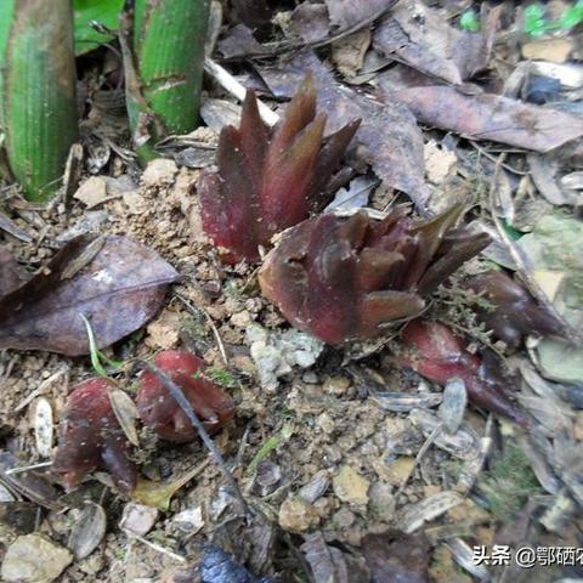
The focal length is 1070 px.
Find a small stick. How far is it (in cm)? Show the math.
Position in the image: (198, 429)
Endpoints: (145, 361), (248, 511)
Size in pixels = √((248 − 145)² + (511 − 361)²) = 182 px
Physical size ≈ 6.4 cm
Depth = focal length × physical size / size in pixels = 1070 × 6.4 / 182 = 37.6 cm
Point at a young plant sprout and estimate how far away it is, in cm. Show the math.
Position in the image: (363, 271)
Endpoints: (264, 293), (487, 239)
Size in pixels = √((487 − 264)² + (293 − 239)²) = 229 px
Physical size ≈ 8.2 cm
Depth = focal length × physical size / size in pixels = 1070 × 8.2 / 229 = 38.3 cm
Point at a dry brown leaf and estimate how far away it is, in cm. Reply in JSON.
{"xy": [58, 306], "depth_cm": 40.6}
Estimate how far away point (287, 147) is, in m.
0.394
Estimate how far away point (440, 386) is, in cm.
41.3
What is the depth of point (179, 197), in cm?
43.0
